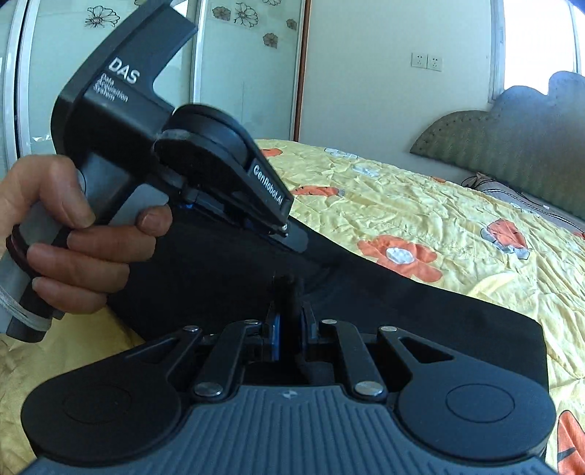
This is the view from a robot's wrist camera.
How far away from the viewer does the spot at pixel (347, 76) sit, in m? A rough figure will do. About 1.34 m.
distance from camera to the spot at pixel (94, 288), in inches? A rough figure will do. Maybe 4 in.
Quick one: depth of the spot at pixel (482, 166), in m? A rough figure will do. About 1.08 m from the camera.
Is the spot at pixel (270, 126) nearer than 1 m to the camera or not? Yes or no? no
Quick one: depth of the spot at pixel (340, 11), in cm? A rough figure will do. I'd say 117 cm.
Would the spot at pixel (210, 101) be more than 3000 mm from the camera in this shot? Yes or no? no
